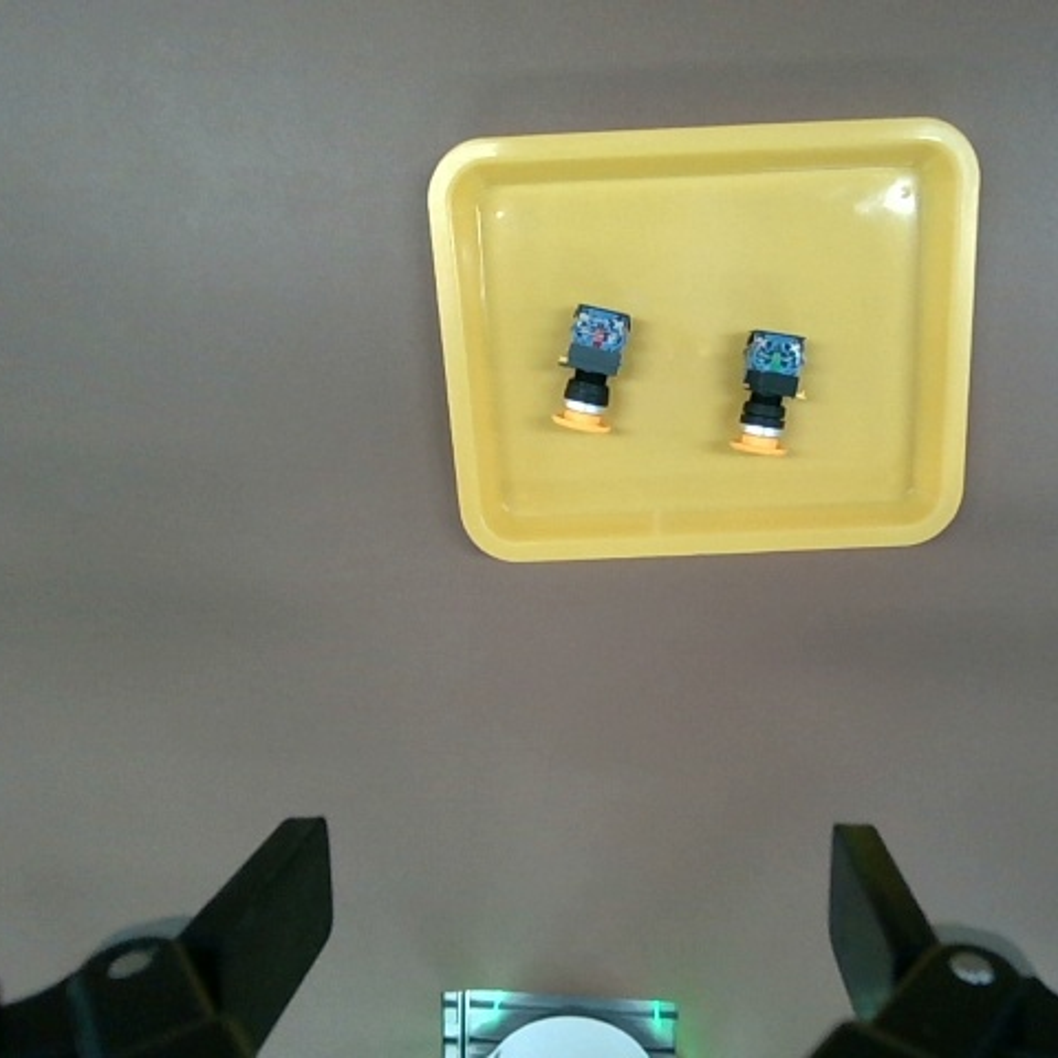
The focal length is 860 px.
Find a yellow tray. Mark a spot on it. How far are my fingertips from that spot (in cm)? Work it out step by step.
Where the fingertips would meet: at (588, 843), depth ≈ 16.4 cm
Yellow tray: at (706, 142), depth ≈ 50.9 cm
Forward = object depth − fingertip depth = 50.9 − 16.4 = 34.5 cm
Right of the fingertips ≈ 4.8 cm
Down from the fingertips ≈ -29.3 cm
Straight-line distance = √(forward² + right² + down²) = √(34.5² + 4.8² + (-29.3)²) = 45.5 cm
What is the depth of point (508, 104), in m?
0.526
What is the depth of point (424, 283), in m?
0.554
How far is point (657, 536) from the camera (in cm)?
57.8
